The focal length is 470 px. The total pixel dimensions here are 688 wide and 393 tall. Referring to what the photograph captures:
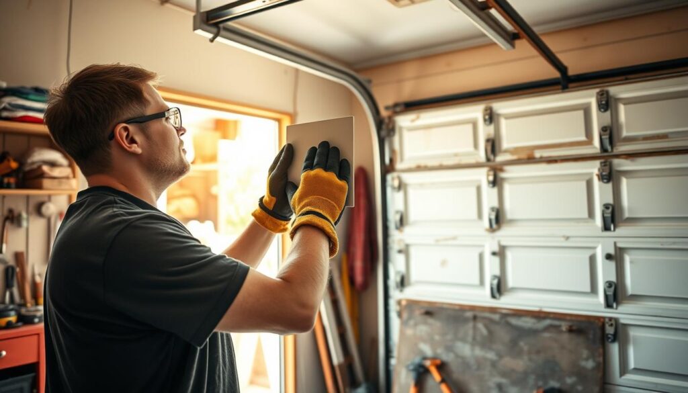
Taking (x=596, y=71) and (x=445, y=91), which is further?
(x=445, y=91)

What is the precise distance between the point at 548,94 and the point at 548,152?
41cm

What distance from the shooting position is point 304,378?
12.8 feet

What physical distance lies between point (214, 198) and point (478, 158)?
121 inches

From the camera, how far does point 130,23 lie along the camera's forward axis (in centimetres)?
278

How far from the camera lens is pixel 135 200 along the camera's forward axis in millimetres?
1229

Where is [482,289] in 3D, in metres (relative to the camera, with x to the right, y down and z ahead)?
(1.03, 0.69, 3.49)

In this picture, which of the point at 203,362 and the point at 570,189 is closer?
the point at 203,362

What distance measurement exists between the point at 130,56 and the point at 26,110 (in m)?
0.77

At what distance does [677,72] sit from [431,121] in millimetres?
1617

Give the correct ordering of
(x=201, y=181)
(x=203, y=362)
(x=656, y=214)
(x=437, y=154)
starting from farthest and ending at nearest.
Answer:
(x=201, y=181)
(x=437, y=154)
(x=656, y=214)
(x=203, y=362)

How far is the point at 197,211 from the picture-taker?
207 inches

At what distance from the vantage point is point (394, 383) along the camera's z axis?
3561mm

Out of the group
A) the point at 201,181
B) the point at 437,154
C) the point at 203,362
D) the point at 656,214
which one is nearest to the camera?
the point at 203,362

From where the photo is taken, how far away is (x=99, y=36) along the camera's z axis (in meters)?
2.62

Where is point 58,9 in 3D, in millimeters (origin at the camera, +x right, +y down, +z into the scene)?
(-1492, -977, 2457)

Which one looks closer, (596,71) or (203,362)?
(203,362)

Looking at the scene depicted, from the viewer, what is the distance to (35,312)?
7.14 ft

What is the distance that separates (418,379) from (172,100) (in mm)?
2579

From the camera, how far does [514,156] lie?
3.37m

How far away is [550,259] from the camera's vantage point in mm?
3236

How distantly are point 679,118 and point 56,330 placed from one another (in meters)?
3.34

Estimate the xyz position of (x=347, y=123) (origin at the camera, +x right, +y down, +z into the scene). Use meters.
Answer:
(0.01, -0.25, 1.59)
